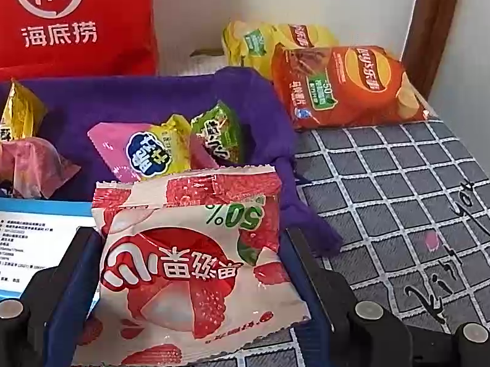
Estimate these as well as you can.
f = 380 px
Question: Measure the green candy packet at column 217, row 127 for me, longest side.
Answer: Around 5.8 cm

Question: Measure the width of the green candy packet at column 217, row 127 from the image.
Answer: Around 4.1 cm

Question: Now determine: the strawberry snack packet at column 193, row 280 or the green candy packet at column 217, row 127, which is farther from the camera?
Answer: The green candy packet

